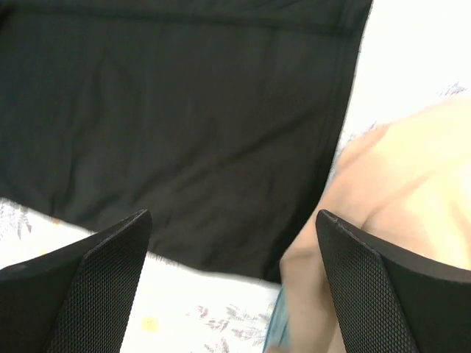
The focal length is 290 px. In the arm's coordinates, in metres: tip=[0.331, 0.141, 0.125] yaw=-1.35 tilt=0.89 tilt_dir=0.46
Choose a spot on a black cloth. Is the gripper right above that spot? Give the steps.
Black cloth: at (195, 112)
Where the gripper would land: (269, 199)
Offset right in the picture ≈ -0.070 m
Offset up in the picture ≈ 0.080 m
Picture right, in the arm's axes = (cos(yaw), sin(yaw)) = (cos(-1.35), sin(-1.35)) = (0.219, -0.976)
Picture up, in the arm's axes = (-sin(yaw), cos(yaw)) = (0.976, 0.219)
Move = offset right × picture right + offset up × picture up = -0.070 × (0.219, -0.976) + 0.080 × (0.976, 0.219) = (0.063, 0.086) m
New position = tip + move = (0.331, 0.141) + (0.063, 0.086) = (0.394, 0.227) m
Length of the move = √(0.063² + 0.086²) = 0.107 m
Lined up (within 0.02 m)? 0.107 ≥ 0.02, so no
